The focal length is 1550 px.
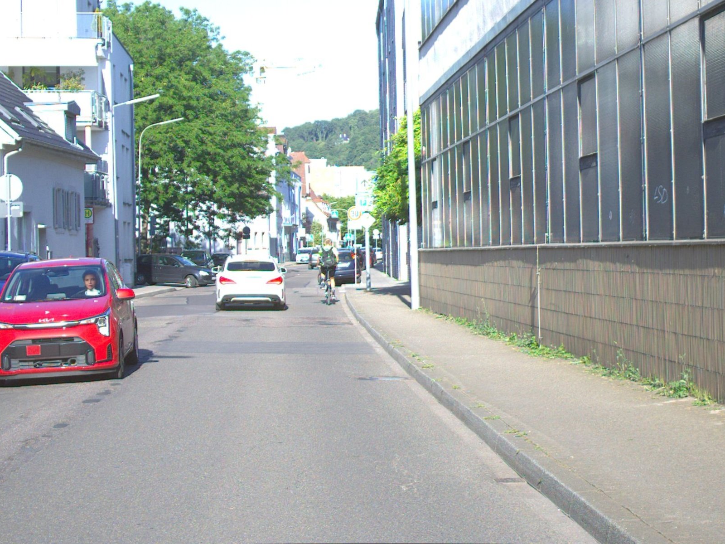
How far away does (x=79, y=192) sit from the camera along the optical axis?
50384 mm

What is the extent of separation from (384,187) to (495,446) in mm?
37586

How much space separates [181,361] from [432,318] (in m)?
11.1

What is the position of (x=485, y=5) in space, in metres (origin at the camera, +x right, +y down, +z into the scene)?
(2.10, -4.52, 26.53)

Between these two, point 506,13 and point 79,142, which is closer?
point 506,13

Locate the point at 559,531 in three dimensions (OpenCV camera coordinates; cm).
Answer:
(109, 142, 859)

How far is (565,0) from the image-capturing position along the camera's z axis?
19449mm

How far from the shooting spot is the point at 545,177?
21.0 meters

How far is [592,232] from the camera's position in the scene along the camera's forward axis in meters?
18.0

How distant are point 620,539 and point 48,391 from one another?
10846mm

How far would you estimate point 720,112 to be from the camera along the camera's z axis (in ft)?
42.6

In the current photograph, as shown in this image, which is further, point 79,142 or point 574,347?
point 79,142

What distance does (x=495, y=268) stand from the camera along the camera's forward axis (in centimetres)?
2533

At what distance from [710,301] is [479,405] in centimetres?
250

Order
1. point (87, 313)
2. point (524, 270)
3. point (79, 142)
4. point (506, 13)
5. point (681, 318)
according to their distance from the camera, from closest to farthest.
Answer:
point (681, 318) < point (87, 313) < point (524, 270) < point (506, 13) < point (79, 142)

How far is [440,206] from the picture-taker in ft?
111

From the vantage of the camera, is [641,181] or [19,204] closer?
[641,181]

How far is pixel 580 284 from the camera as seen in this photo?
18.2m

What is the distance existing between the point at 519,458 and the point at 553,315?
896 cm

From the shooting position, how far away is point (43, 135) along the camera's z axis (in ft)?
143

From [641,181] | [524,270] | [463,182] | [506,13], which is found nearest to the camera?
[641,181]

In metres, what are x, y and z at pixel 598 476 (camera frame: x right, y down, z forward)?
(1.46, 1.26, 9.62)

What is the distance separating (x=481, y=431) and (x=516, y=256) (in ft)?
32.4
